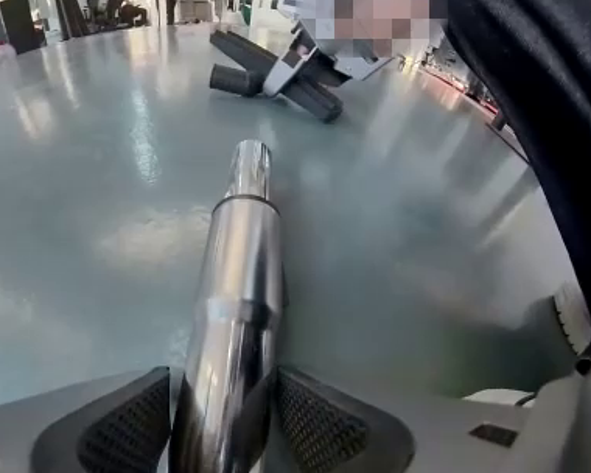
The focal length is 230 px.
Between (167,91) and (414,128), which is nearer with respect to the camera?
(167,91)

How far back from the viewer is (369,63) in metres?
0.26

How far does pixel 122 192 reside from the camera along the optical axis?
163mm

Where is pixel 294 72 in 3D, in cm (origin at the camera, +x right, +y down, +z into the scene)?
(1.1, -22.0, 29.1)

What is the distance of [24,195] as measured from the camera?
0.12m

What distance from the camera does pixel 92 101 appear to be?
268 millimetres

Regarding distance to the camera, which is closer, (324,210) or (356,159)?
(324,210)

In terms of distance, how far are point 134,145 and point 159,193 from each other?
96 millimetres

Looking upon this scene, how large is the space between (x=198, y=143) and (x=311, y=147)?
136mm

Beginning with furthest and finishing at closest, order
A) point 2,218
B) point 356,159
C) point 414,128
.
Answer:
point 414,128, point 356,159, point 2,218

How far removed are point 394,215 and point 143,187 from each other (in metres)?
0.24

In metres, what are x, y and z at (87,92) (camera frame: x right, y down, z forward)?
(-0.360, -0.289, 0.290)

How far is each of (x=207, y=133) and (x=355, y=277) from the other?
0.745ft

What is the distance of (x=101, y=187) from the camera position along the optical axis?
0.524ft

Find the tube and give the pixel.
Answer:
[240, 279]

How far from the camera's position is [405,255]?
21.0 centimetres

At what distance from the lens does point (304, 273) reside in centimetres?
16.6

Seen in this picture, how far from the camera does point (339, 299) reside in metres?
0.16
